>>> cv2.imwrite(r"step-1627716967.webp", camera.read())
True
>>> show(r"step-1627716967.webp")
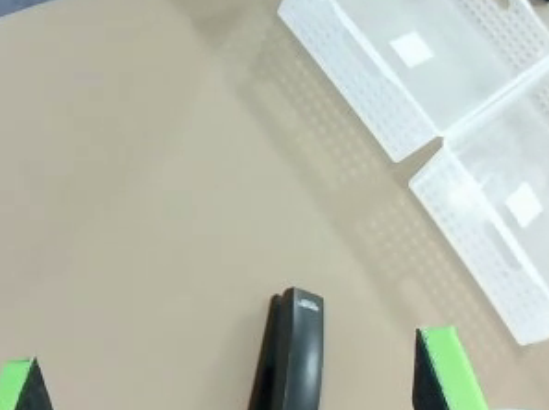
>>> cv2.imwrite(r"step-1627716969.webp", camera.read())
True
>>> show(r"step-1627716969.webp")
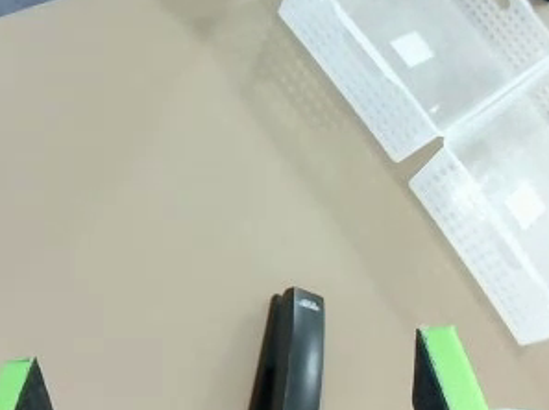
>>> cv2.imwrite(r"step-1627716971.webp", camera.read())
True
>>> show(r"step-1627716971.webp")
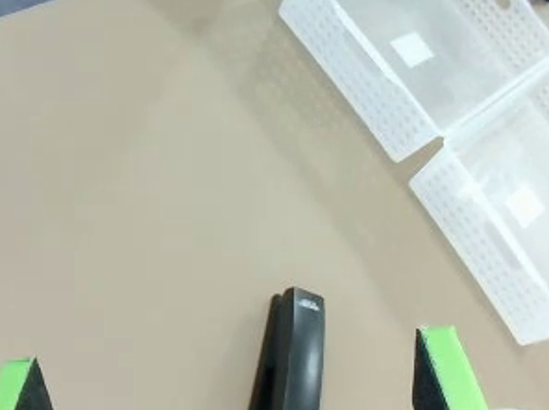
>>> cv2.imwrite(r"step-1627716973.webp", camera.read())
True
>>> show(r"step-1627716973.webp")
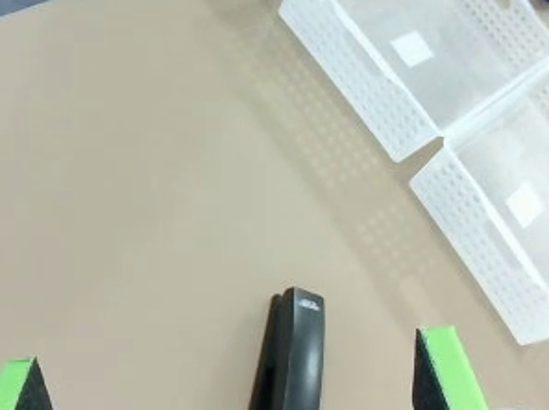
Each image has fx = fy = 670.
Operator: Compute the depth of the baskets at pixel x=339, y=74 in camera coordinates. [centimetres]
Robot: 63.5 centimetres
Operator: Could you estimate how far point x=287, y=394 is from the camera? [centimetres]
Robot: 43.6 centimetres
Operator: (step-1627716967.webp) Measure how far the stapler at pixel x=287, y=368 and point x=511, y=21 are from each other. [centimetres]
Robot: 53.3 centimetres
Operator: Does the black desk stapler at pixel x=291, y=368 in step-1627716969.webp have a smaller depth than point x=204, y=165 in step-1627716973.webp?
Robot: yes
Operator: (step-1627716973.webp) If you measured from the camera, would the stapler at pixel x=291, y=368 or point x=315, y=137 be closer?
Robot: the stapler at pixel x=291, y=368
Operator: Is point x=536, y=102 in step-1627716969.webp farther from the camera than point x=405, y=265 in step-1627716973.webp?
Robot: yes
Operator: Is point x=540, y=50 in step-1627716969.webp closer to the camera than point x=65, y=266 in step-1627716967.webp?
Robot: no
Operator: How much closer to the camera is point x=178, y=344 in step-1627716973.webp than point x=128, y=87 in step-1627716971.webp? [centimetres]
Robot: 7.1 centimetres
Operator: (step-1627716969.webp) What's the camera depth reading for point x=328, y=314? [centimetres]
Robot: 53.7 centimetres
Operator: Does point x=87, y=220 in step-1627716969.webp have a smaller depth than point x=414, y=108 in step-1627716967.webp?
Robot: yes
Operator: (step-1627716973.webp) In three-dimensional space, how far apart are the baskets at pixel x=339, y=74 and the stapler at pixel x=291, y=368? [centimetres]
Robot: 30.4 centimetres
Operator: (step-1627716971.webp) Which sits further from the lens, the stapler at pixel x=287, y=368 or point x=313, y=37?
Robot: point x=313, y=37
